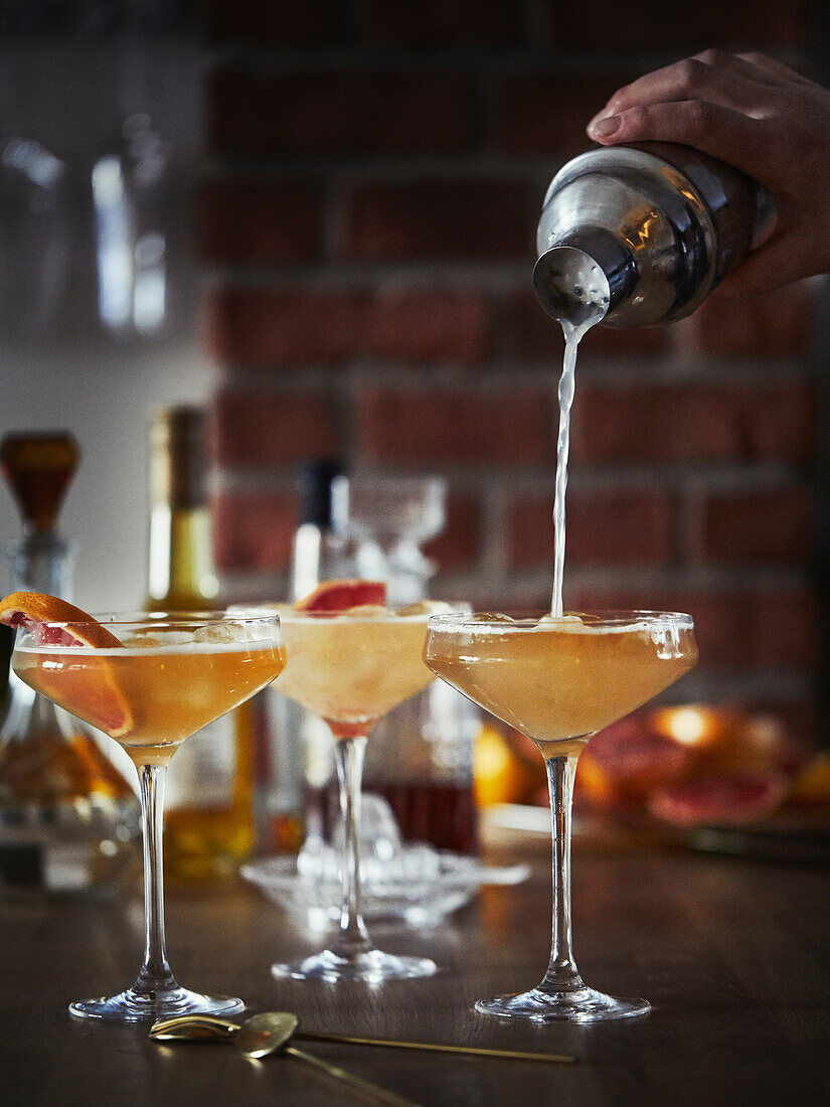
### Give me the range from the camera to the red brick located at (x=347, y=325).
1.60 m

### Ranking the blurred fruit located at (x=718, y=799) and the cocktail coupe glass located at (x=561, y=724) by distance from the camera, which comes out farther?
The blurred fruit

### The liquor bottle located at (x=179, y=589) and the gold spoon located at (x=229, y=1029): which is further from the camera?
The liquor bottle

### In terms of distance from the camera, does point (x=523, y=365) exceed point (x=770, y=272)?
Yep

